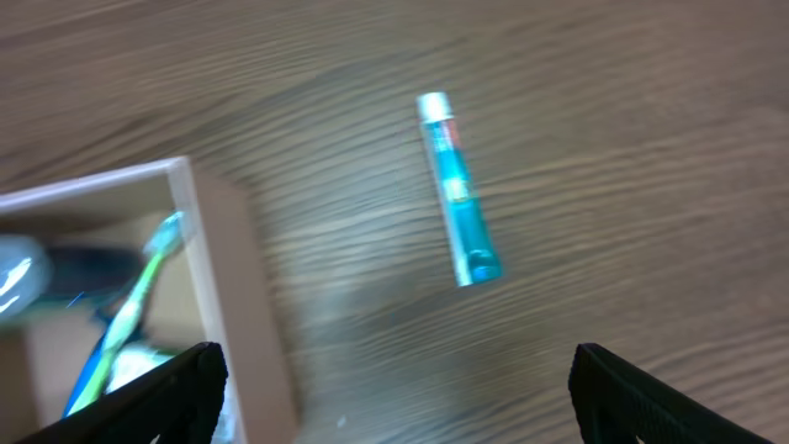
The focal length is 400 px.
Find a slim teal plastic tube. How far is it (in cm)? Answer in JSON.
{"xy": [456, 191], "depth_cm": 29.6}
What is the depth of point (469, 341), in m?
0.305
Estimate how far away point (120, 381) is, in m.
0.279
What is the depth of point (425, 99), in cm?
30.1
